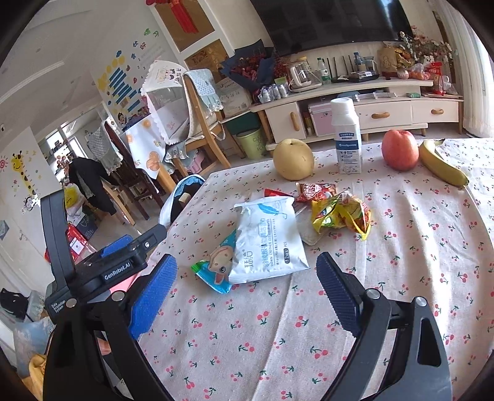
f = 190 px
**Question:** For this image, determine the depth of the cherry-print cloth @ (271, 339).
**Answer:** 16.5 cm

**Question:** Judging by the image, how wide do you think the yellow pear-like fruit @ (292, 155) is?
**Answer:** 7.8 cm

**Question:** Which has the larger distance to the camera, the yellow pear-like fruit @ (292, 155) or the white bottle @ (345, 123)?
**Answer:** the yellow pear-like fruit

